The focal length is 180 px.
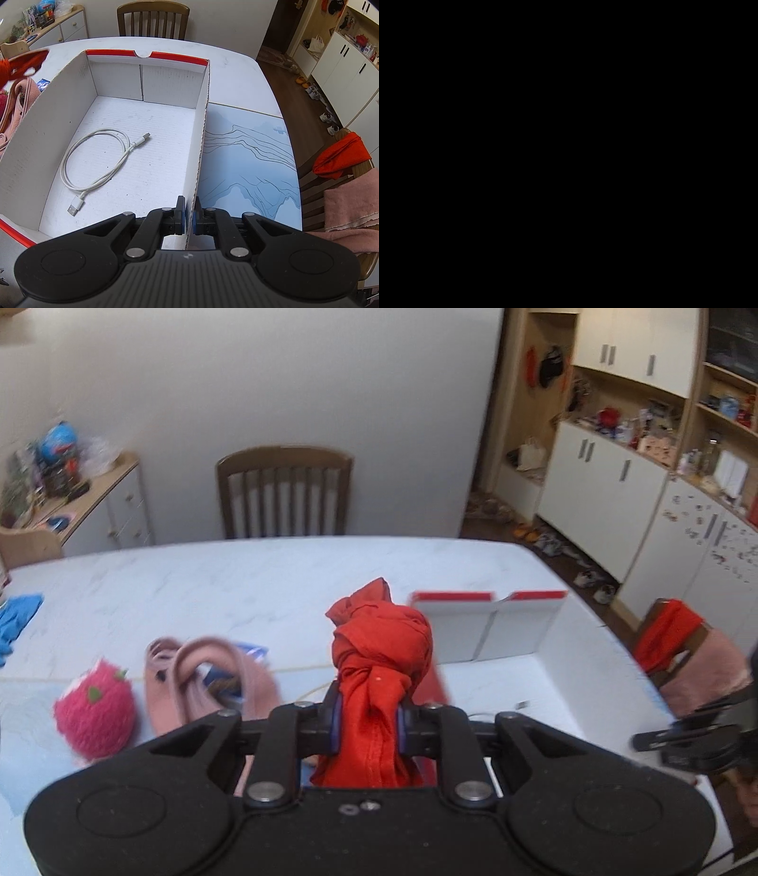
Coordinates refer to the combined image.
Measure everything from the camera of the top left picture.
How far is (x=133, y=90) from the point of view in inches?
10.89

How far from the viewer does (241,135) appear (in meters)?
0.28

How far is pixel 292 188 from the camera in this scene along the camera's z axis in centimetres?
24.3

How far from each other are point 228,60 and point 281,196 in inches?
15.39

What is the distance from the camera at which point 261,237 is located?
0.07 metres

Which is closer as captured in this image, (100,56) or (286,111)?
(100,56)

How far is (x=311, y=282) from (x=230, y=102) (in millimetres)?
331

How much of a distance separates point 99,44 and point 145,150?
55.0 centimetres

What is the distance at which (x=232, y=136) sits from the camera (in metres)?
0.28

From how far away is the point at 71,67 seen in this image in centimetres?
16.4

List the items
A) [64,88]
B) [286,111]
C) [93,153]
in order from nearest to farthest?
[64,88] < [93,153] < [286,111]

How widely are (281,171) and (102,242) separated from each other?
26.4cm

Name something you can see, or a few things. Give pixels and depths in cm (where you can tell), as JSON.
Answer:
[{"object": "coiled white USB cable", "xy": [97, 163]}, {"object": "red cloth", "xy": [21, 65]}, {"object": "blue patterned mat", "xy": [246, 166], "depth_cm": 25.3}, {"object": "open white cardboard box", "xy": [201, 132]}]

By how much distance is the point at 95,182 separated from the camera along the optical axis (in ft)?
0.70

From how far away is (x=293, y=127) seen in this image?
1.38m

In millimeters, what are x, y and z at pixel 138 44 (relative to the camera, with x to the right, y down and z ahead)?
(-176, -401, 447)

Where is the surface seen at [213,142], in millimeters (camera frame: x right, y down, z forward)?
(32, -39, 269)
